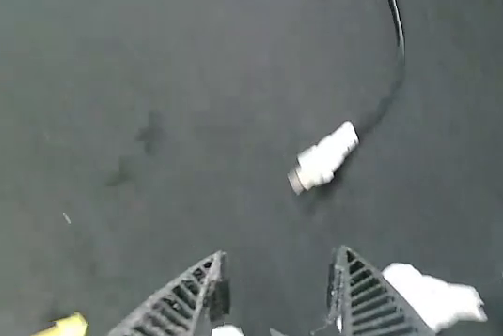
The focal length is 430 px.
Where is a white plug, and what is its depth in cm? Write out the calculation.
Position in the image: (319, 162)
Edge pixels: (291, 183), (358, 137)
Size in the image = √((358 - 291)² + (183 - 137)²) = 81 px
True size ≈ 5.3 cm
Depth = focal length · true size / size in the image = 430 · 5.3 / 81 = 28.1 cm
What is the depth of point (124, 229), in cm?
28.2
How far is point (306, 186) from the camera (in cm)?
27.4
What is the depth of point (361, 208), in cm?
26.4
